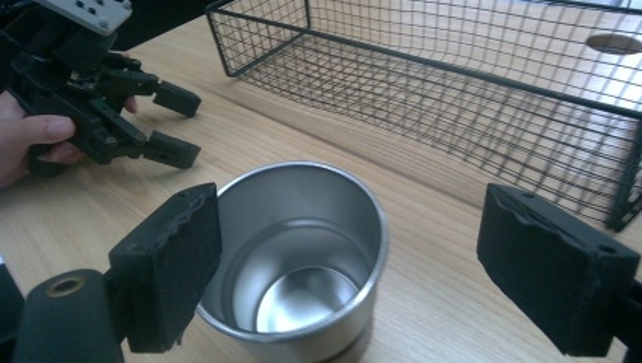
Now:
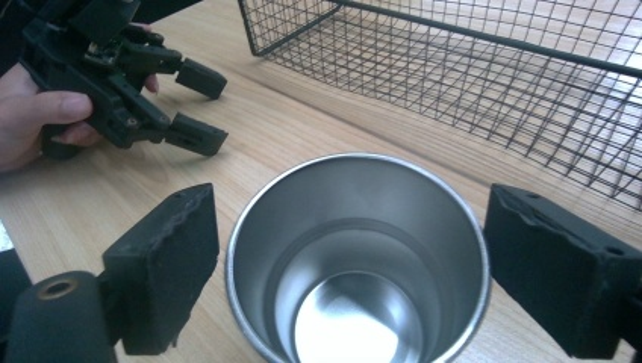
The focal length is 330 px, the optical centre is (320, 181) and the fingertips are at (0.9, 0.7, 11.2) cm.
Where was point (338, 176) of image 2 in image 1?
[282, 181]
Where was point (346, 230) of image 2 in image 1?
[297, 228]
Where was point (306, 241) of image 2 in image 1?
[261, 239]
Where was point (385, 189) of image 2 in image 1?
[322, 191]
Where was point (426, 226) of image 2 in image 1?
[354, 220]
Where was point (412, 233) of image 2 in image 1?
[347, 228]
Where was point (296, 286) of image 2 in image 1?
[253, 278]
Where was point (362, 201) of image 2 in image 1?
[306, 203]
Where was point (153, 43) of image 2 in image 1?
[132, 68]
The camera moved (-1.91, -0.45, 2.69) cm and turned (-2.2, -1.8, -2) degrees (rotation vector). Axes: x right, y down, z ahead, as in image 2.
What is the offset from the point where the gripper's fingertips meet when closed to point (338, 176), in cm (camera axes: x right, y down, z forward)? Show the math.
Match in image 1: (282, 181)
Lens distortion: small
With the camera's turn undone = (282, 181) rotated by (2.2, 1.8, 2) degrees = (293, 167)
Shift in x = 293 - 338 = -45 px
Pixels from centre = 293 - 320 = -27 px
Depth = (focal length * move right - pixels from centre * move ahead) / shift = (330 * (-1.91) - (-27) * 2.69) / (-45) = (-630.3 - (-72.63)) / (-45) = -557.67 / (-45) = 12.4 cm
Right of the camera = (x - centre x) * depth / focal length = (338 - 320) * 12.4 / 330 = 0.7 cm
Down from the camera = (y - centre y) * depth / focal length = (176 - 181) * 12.4 / 330 = -0.2 cm
Offset = (right, down, depth) - fingertips = (0.7, -0.2, 12.4) - (0.9, 0.7, 11.2) = (-0.2, -0.9, 1.2) cm
Between the fingers? maybe
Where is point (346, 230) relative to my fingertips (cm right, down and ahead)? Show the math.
Match in image 1: (297, 228)
Lens distortion: small
With the camera's turn undone = (297, 228) rotated by (2.2, 1.8, 2) degrees = (306, 214)
Shift in x = 306 - 346 = -40 px
Pixels from centre = 306 - 320 = -14 px
Depth = (focal length * move right - pixels from centre * move ahead) / shift = (330 * (-1.91) - (-14) * 2.69) / (-40) = (-630.3 - (-37.66)) / (-40) = -592.64 / (-40) = 14.8 cm
Right of the camera = (x - centre x) * depth / focal length = (346 - 320) * 14.8 / 330 = 1.2 cm
Down from the camera = (y - centre y) * depth / focal length = (230 - 181) * 14.8 / 330 = 2.2 cm
Offset = (right, down, depth) - fingertips = (1.2, 2.2, 14.8) - (0.9, 0.7, 11.2) = (0.3, 1.5, 3.6) cm
Between the fingers? no
